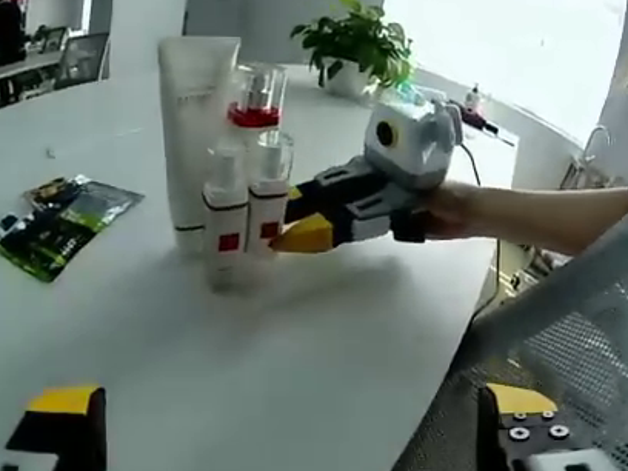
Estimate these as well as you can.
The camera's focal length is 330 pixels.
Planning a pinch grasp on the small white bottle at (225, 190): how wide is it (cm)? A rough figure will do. 3
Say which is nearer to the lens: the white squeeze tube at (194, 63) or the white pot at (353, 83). white squeeze tube
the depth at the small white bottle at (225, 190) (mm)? 207
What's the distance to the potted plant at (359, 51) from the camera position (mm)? 857
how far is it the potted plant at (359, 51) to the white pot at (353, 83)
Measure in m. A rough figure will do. 0.11
